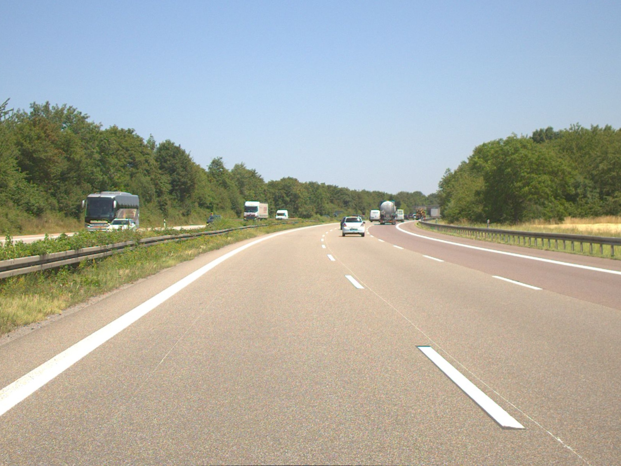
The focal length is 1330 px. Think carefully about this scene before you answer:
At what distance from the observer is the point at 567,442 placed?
901cm

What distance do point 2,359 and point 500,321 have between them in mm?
8052

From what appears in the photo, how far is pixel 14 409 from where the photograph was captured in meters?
10.3

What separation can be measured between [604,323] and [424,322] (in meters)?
2.58

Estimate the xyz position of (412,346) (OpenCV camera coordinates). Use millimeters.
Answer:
(1196, 1319, 15602)

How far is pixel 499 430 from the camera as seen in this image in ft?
31.3

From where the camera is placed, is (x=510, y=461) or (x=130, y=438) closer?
(x=510, y=461)

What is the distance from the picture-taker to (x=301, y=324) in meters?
18.7

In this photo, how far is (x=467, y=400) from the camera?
11.1 metres

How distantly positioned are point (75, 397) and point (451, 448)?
12.0 feet

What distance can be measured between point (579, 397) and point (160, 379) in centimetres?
379

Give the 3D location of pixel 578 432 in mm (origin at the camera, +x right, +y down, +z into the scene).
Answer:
(1913, 1413, 9526)

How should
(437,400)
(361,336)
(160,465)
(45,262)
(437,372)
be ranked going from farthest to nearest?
(45,262)
(361,336)
(437,372)
(437,400)
(160,465)

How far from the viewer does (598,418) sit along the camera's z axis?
10.2 m

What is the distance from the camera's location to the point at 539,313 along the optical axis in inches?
832

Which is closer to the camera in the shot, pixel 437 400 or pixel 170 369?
pixel 437 400

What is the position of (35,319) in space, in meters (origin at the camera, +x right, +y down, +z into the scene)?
(-3.84, 1.19, 18.55)

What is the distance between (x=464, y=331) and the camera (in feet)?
58.0

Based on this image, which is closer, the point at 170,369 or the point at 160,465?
the point at 160,465

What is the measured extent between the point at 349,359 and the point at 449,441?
5.17m

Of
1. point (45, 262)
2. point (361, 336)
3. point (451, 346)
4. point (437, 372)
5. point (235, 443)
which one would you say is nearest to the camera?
point (235, 443)

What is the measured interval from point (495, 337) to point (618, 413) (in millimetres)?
6492

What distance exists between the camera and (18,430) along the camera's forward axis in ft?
30.6
